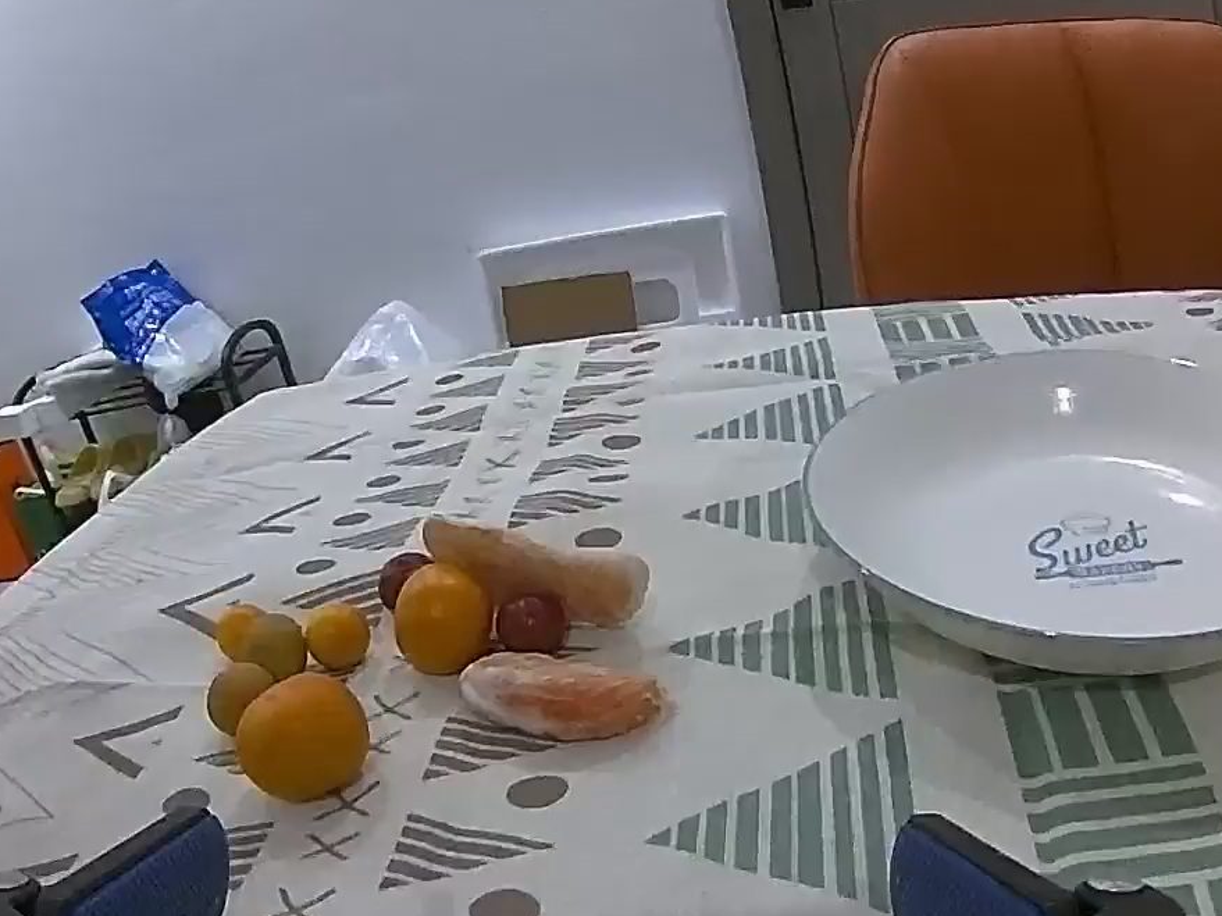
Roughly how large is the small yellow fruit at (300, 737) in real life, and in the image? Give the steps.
Physical span ≈ 3.8 cm
Opposite edges: (281, 682), (322, 796)
Span in the image = √((322 − 281)² + (796 − 682)²) = 121 px
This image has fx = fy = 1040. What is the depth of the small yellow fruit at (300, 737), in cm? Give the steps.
Distance from the camera = focal length × physical span ÷ span in the image = 1040 × 3.8 ÷ 121 = 32.7 cm
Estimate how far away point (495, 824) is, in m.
0.296
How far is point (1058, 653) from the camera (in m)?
0.261
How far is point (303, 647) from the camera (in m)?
0.386
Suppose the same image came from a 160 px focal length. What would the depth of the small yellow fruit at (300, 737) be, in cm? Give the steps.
Distance from the camera = focal length × physical span ÷ span in the image = 160 × 3.8 ÷ 121 = 5.0 cm
